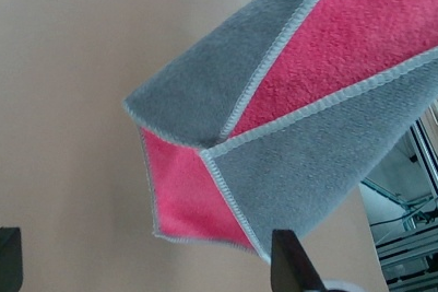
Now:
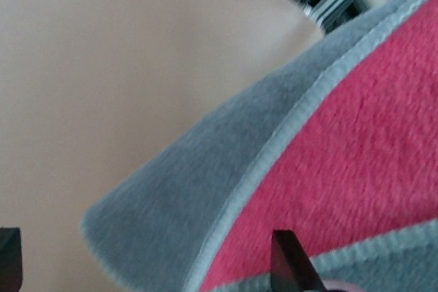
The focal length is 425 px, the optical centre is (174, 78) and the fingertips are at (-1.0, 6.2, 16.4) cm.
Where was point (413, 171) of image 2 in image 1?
[352, 49]
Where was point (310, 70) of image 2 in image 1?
out of view
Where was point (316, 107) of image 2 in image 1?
[309, 11]
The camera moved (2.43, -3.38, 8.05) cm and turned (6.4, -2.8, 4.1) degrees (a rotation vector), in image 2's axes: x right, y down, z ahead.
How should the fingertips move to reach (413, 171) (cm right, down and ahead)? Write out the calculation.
In image 1: (352, 49)
Lens distortion: small
Corrected for the turn = (352, 49) rotated by (-6.4, 2.8, -4.1) degrees = (375, 83)
Disparity in y = 83 - 171 = -88 px
Pixels from centre = 83 - 78 = 5 px
Depth = (focal length * move down - pixels from centre * move ahead) / disparity = (425 * (-3.38) - 5 * 8.05) / (-88) = (-1436.5 - 40.25) / (-88) = -1476.75 / (-88) = 16.8 cm
Right of the camera = (x - centre x) * depth / focal length = (413 - 174) * 16.8 / 425 = 9.4 cm
Down from the camera = (y - centre y) * depth / focal length = (171 - 78) * 16.8 / 425 = 3.7 cm
Offset = (right, down, depth) - fingertips = (9.4, 3.7, 16.8) - (-1.0, 6.2, 16.4) = (10.4, -2.5, 0.4) cm
Between the fingers? no
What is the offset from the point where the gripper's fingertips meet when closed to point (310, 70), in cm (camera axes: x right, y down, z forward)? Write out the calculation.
In image 1: out of view, so can't triangulate
Estimated depth: about 17.5 cm
Right of the camera = (x - centre x) * depth / focal length = (310 - 174) * 17.5 / 425 = 5.6 cm
Down from the camera = (y - centre y) * depth / focal length = (70 - 78) * 17.5 / 425 = -0.3 cm
Offset = (right, down, depth) - fingertips = (5.6, -0.3, 17.5) - (-1.0, 6.2, 16.4) = (6.6, -6.5, 1.1) cm
Between the fingers? no
